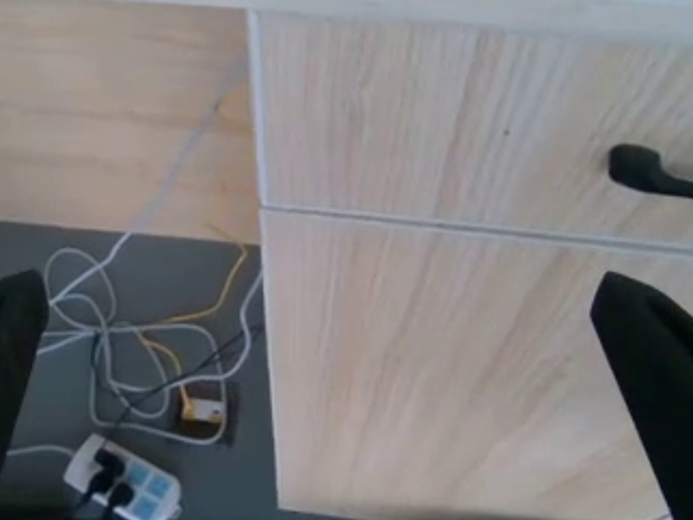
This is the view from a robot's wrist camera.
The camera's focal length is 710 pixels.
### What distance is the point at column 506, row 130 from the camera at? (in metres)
0.33 metres

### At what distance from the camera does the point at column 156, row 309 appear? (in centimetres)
111 centimetres

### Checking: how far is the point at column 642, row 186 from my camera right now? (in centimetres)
33 centimetres

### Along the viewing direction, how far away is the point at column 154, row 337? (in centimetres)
109 centimetres

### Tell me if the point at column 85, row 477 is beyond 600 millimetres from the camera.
yes

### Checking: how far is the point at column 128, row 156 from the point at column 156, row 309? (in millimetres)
242 millimetres

